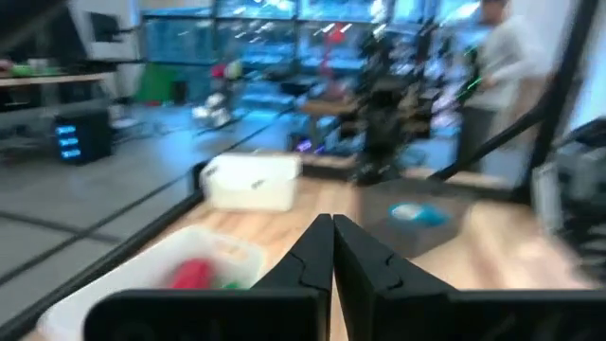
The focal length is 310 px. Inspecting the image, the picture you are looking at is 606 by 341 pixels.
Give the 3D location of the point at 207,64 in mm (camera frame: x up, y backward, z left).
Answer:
(1673, -4689, 1493)

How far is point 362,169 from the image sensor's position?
0.814 meters

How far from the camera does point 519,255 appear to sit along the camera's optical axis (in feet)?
1.799

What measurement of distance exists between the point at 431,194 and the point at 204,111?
4547 millimetres

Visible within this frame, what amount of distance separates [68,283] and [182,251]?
0.151 m

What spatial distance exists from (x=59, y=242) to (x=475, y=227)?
229.4cm

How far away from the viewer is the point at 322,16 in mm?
4219

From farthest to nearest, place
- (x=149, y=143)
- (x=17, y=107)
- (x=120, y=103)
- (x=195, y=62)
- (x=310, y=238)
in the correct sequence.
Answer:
1. (x=195, y=62)
2. (x=120, y=103)
3. (x=149, y=143)
4. (x=17, y=107)
5. (x=310, y=238)

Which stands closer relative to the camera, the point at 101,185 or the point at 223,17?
the point at 101,185

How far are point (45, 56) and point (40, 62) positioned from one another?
9.1 cm

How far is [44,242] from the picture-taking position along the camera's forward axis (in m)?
1.887

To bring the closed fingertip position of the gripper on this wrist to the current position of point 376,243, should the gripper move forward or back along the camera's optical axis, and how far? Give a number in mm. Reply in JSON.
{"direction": "back", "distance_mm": 30}

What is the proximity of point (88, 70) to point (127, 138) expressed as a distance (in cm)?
91.7

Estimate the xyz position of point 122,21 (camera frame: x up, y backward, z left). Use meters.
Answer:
(2.081, -4.139, 2.489)

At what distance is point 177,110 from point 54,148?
1852 mm

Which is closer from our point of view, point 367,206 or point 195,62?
point 367,206

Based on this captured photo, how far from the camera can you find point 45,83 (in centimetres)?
313.5

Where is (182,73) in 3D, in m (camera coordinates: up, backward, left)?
(1.572, -4.774, 1.921)

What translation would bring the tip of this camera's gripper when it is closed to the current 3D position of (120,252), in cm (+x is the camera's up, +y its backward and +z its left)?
(-10.3, -36.2, 29.6)

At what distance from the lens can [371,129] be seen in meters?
0.605

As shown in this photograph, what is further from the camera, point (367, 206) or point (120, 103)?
point (120, 103)

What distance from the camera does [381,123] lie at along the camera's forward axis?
0.594 meters

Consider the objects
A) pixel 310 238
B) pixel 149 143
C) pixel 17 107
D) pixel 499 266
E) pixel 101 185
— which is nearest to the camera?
pixel 310 238

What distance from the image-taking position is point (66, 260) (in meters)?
1.740

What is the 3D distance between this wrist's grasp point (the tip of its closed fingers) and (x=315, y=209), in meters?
0.569

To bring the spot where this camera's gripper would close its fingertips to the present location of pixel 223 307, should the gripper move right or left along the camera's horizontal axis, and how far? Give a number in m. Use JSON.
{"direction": "left", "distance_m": 0.019}

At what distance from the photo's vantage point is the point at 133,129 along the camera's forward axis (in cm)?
419.3
